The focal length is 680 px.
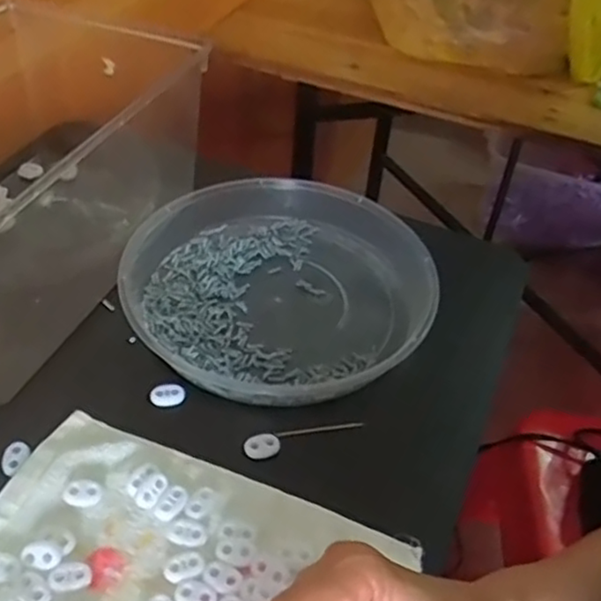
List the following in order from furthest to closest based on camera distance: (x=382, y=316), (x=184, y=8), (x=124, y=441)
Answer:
(x=184, y=8)
(x=382, y=316)
(x=124, y=441)

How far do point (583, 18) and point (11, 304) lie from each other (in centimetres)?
80.9

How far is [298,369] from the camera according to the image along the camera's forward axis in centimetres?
48.3

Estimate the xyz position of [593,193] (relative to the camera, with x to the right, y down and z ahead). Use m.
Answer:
(0.750, -0.276, 1.751)

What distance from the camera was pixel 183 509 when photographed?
396 millimetres

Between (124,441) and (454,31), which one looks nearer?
(124,441)

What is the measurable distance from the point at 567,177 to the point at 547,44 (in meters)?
0.97

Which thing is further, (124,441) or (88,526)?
(124,441)

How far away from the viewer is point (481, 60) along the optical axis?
0.87 meters

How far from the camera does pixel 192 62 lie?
0.55m

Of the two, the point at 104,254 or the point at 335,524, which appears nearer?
the point at 335,524

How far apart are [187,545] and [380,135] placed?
4.916ft

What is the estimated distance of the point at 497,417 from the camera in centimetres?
141.2

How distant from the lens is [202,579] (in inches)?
14.47

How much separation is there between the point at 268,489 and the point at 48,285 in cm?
24.5

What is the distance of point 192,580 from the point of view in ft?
1.20

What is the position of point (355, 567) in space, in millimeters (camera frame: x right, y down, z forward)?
(21, 105, 269)

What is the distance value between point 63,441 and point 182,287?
0.511ft

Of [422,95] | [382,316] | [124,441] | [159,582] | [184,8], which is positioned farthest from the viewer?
[184,8]

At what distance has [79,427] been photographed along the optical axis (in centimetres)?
43.3

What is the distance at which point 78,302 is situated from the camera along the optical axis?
0.52 metres

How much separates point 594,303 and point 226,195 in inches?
56.23

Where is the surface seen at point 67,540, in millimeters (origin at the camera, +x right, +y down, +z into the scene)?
(-130, 134, 376)
